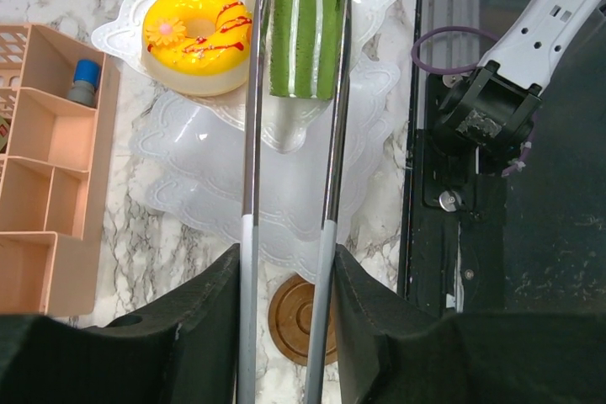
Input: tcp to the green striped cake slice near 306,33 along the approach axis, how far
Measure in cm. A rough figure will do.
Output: That'd be 6 cm.
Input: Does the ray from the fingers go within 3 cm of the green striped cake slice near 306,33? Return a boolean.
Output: false
